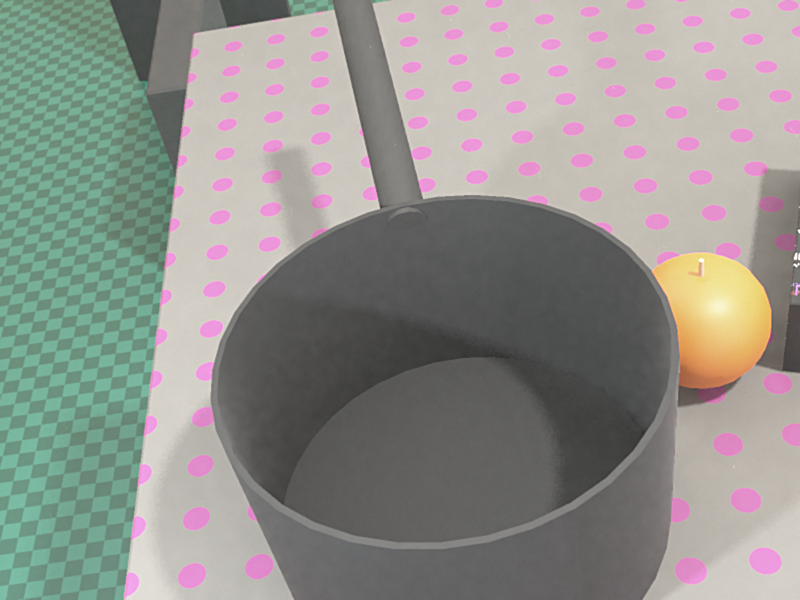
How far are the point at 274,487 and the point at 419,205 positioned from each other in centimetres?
15.6

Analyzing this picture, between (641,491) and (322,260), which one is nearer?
(641,491)

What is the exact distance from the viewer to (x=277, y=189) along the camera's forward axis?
2.595 ft

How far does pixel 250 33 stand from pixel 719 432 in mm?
512

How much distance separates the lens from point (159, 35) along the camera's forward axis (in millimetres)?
1712

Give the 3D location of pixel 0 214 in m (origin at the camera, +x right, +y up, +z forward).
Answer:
(-0.722, 0.154, 2.167)

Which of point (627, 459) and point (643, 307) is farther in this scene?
point (643, 307)

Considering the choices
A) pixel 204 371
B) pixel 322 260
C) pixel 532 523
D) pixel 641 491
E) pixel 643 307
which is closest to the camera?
pixel 532 523

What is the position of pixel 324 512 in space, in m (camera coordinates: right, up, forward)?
(-0.038, -0.106, 0.597)

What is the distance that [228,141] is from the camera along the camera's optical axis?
837 mm

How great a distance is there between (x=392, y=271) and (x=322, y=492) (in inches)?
4.61

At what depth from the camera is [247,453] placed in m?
0.549

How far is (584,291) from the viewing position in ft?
1.912

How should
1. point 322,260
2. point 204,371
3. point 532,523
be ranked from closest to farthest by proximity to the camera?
point 532,523, point 322,260, point 204,371

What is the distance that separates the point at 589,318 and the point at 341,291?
0.124m

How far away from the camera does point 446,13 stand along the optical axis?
910 mm

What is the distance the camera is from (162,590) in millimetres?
584

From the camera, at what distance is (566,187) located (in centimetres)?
74.8

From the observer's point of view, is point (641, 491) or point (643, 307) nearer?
point (641, 491)

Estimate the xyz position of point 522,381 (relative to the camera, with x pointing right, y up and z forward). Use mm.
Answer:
(65, -43, 637)

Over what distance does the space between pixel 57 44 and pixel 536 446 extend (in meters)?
2.200

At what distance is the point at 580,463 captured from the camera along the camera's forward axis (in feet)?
1.949

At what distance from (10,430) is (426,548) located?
1.472m
